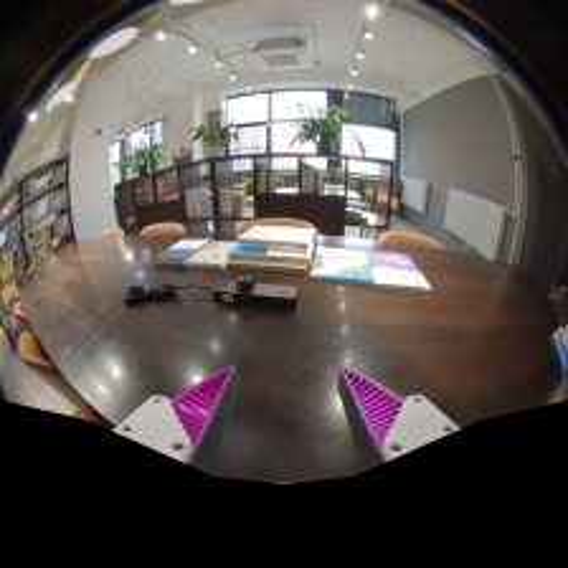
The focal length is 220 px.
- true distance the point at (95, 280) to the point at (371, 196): 175.3 inches
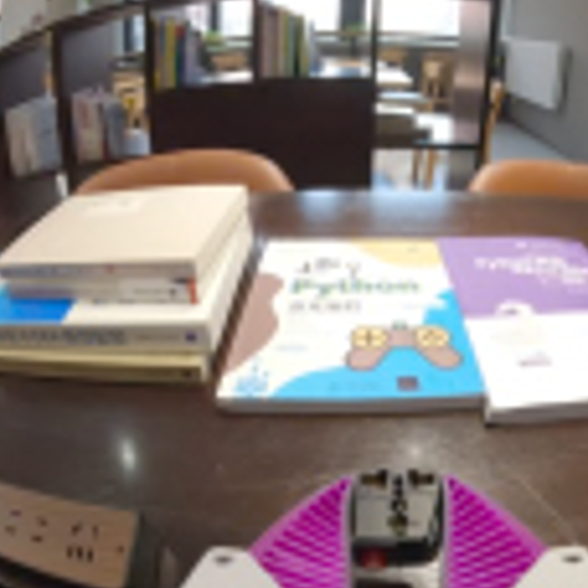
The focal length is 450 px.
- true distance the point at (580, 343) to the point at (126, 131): 70.1 inches
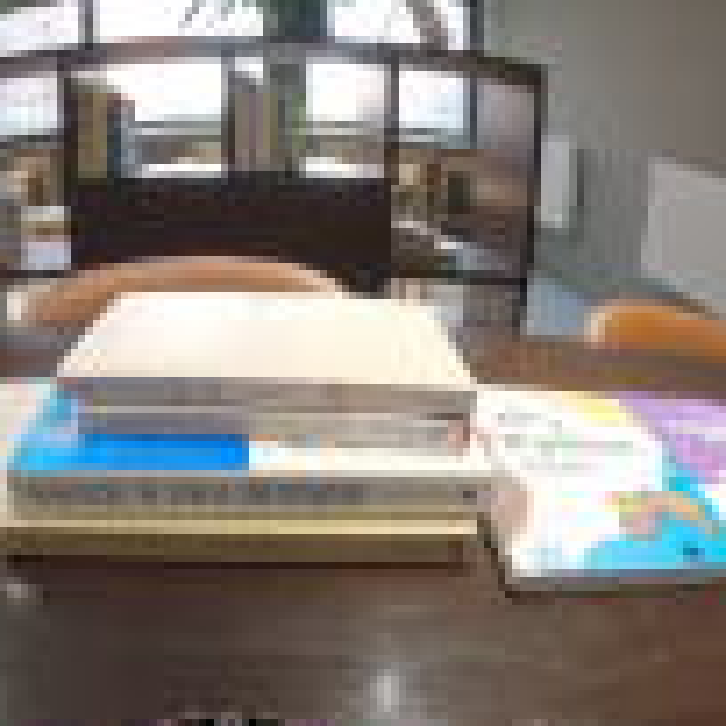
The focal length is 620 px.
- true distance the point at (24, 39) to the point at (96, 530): 244.4 inches
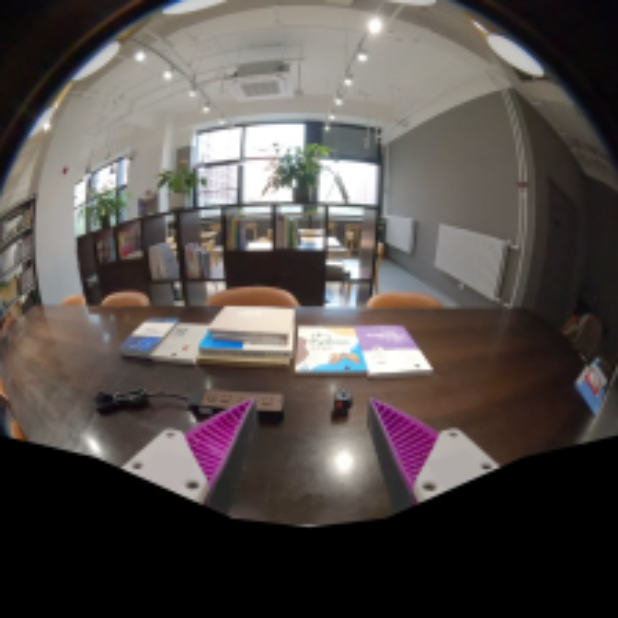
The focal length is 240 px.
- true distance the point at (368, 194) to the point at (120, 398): 252.0 inches
